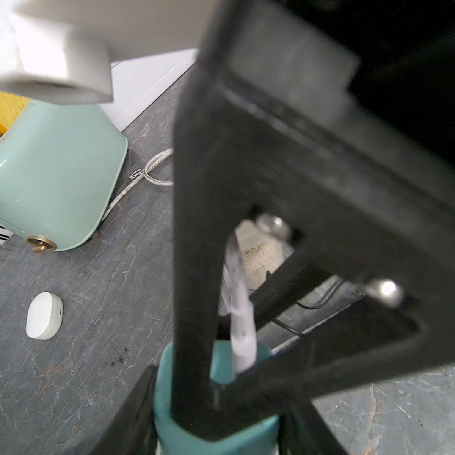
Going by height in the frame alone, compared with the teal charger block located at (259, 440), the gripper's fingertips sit higher.
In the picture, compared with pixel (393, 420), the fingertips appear higher.
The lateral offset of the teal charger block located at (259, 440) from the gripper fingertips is 0.5 inches to the right.
